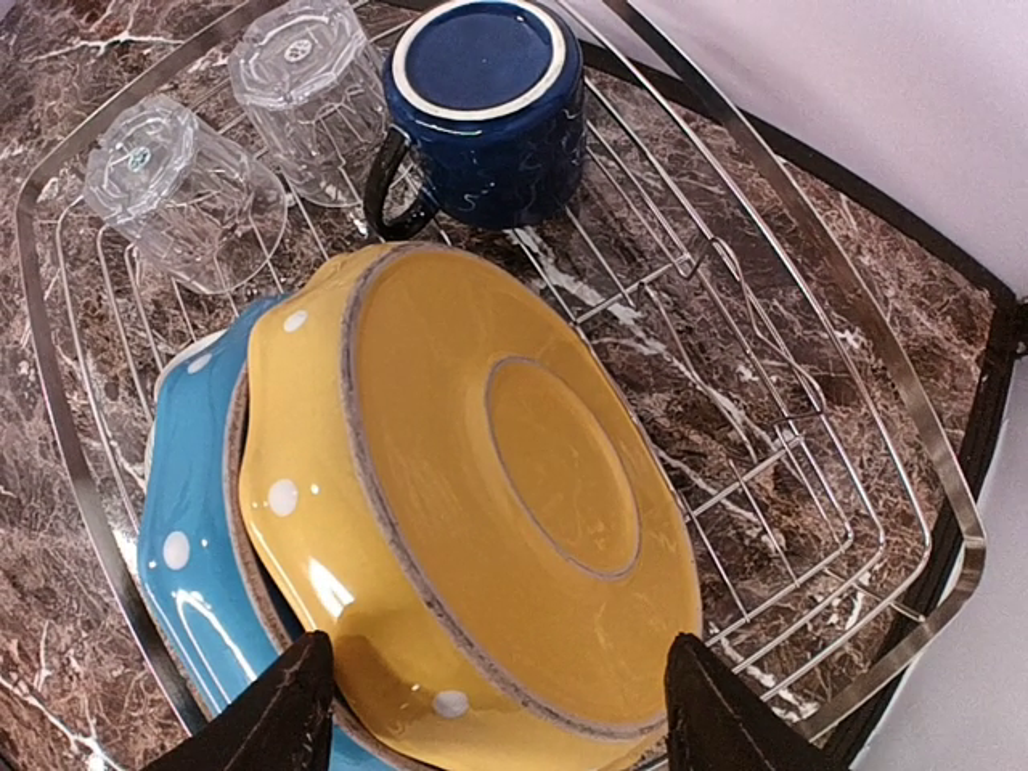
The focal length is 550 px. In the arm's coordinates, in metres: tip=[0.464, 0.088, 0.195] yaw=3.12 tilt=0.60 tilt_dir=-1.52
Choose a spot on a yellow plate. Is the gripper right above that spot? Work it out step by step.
Yellow plate: at (458, 498)
Going straight down, the gripper lands at: (501, 660)
Gap right in the picture: about -0.011 m
Gap up in the picture: about 0.031 m
Picture right, in the arm's axes = (cos(yaw), sin(yaw)) = (cos(3.12), sin(3.12)) = (-1.000, 0.022)
Picture up, in the arm's axes = (-sin(yaw), cos(yaw)) = (-0.022, -1.000)
Move = gap right * picture right + gap up * picture up = -0.011 * (-1.000, 0.022) + 0.031 * (-0.022, -1.000) = (0.010, -0.031) m
Target = tip + move = (0.464, 0.088) + (0.010, -0.031) = (0.474, 0.057) m
Distance to move = sqrt(0.010^2 + (-0.031)^2) = 0.033 m
Lined up (within 0.02 m)? 0.033 >= 0.02, so no
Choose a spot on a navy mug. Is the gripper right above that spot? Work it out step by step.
Navy mug: at (484, 73)
Going straight down, the gripper lands at: (501, 660)
Gap right in the picture: about -0.009 m
Gap up in the picture: about 0.187 m
Picture right, in the arm's axes = (cos(yaw), sin(yaw)) = (cos(3.12), sin(3.12)) = (-1.000, 0.022)
Picture up, in the arm's axes = (-sin(yaw), cos(yaw)) = (-0.022, -1.000)
Move = gap right * picture right + gap up * picture up = -0.009 * (-1.000, 0.022) + 0.187 * (-0.022, -1.000) = (0.005, -0.187) m
Target = tip + move = (0.464, 0.088) + (0.005, -0.187) = (0.469, -0.099) m
Distance to move = sqrt(0.005^2 + (-0.187)^2) = 0.187 m
Lined up (within 0.02 m)? 0.187 >= 0.02, so no
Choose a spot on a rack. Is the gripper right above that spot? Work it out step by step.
Rack: at (755, 357)
Going straight down, the gripper lands at: (501, 660)
Gap right in the picture: about 0.131 m
Gap up in the picture: about 0.096 m
Picture right, in the arm's axes = (cos(yaw), sin(yaw)) = (cos(3.12), sin(3.12)) = (-1.000, 0.022)
Picture up, in the arm's axes = (-sin(yaw), cos(yaw)) = (-0.022, -1.000)
Move = gap right * picture right + gap up * picture up = 0.131 * (-1.000, 0.022) + 0.096 * (-0.022, -1.000) = (-0.133, -0.093) m
Target = tip + move = (0.464, 0.088) + (-0.133, -0.093) = (0.331, -0.005) m
Distance to move = sqrt((-0.133)^2 + (-0.093)^2) = 0.162 m
Lined up (within 0.02 m)? 0.162 >= 0.02, so no
